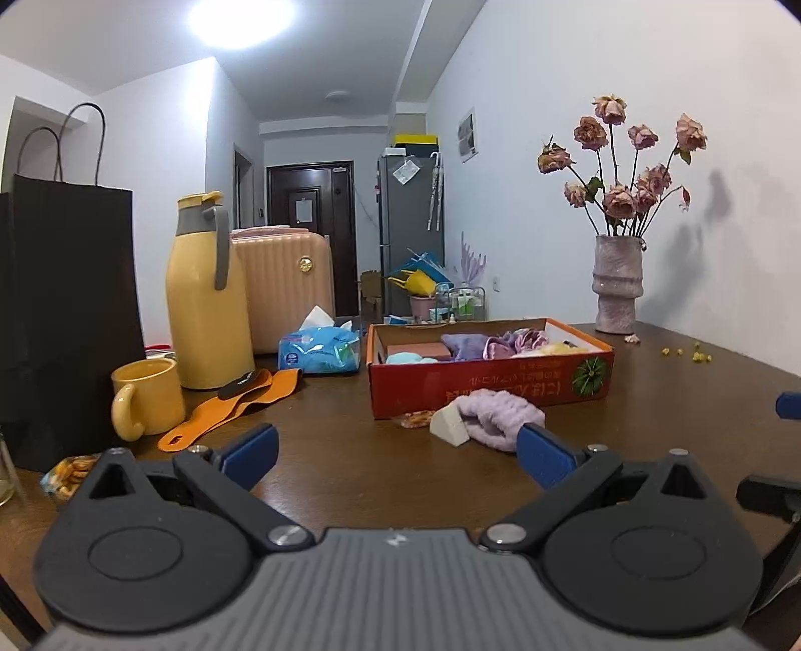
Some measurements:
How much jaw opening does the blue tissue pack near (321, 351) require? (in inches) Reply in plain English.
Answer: Side to side, the width of the blue tissue pack near (321, 351) is about 3.1 inches.
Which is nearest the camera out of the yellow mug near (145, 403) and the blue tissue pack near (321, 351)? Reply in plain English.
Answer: In this photo, of the yellow mug near (145, 403) and the blue tissue pack near (321, 351), the one closer to the camera is the yellow mug.
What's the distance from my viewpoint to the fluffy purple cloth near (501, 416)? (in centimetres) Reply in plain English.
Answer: From where the picture was taken, the fluffy purple cloth near (501, 416) is about 34.2 centimetres away.
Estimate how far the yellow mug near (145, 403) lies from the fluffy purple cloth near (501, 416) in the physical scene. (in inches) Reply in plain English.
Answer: The fluffy purple cloth near (501, 416) and the yellow mug near (145, 403) are 15.7 inches apart.
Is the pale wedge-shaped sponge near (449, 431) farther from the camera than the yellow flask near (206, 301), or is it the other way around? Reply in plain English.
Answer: Between the yellow flask near (206, 301) and the pale wedge-shaped sponge near (449, 431), the one that lies farther from the camera is the yellow flask.
